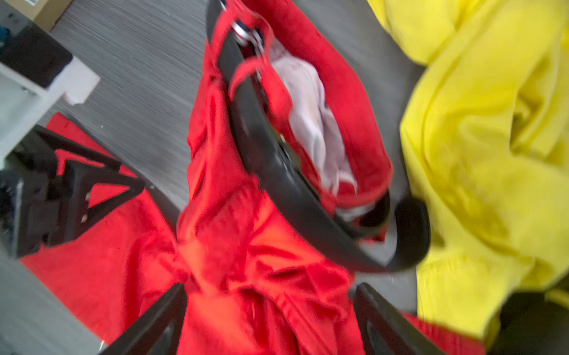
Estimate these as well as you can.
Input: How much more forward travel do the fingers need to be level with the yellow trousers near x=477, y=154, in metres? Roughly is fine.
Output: Approximately 0.13 m
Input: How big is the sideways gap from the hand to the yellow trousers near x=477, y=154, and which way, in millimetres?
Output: Right by 202 mm
